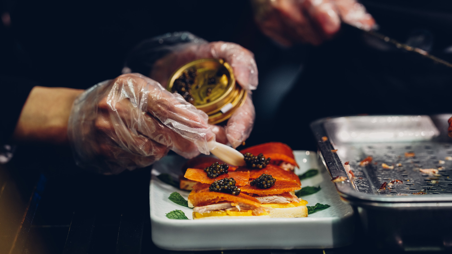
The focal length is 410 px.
how far away is the orange crisp slice located at [205, 179] from the surface at [112, 134]
(Unit: metres)
Answer:
0.118 m
Which is closer to where the photo was taken from, the surface at [82, 187] or the white rectangular plate located at [254, 226]?
Answer:
The white rectangular plate located at [254, 226]
From where this photo was taken, how far away is the transparent plastic glove located at [134, 125] in metres?
Answer:
0.463 m
Not the pixel distance, the real one: how far is the gold metal tin located at [215, 91] from the white rectangular plate located at [254, 226] in metres?
Answer:
0.194 m
distance camera the surface at [15, 97]
(Unit: metres)
Answer:
0.524 m
Depth estimate for the orange crisp slice located at [205, 179], please. (Unit: metres)
Answer:
0.459 m
The gold metal tin located at [215, 91] — depth in metres?
Answer:
0.524 m
How far into the scene is the surface at [112, 134], counting from the camera in metres?
Answer:
0.468 m
